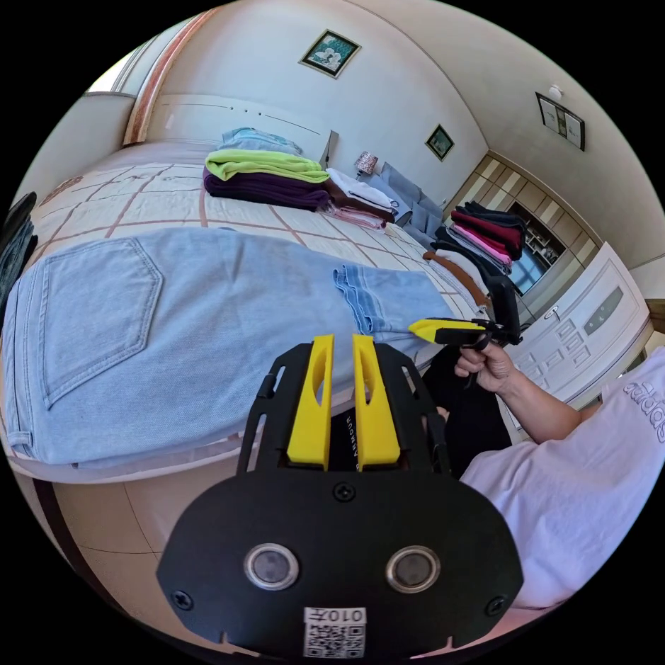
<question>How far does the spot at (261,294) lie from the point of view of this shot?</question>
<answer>It's about 31.1 cm away.</answer>
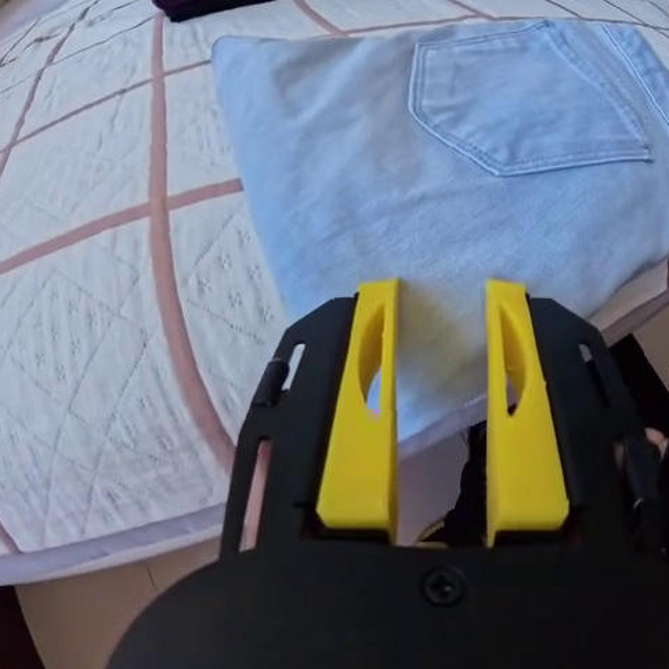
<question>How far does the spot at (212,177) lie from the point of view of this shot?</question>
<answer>It's about 33.3 cm away.</answer>
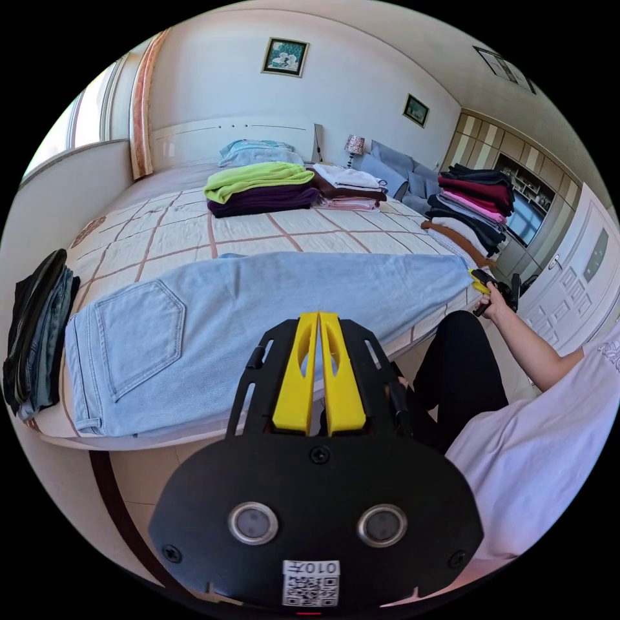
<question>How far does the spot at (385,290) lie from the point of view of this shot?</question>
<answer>It's about 51.1 cm away.</answer>
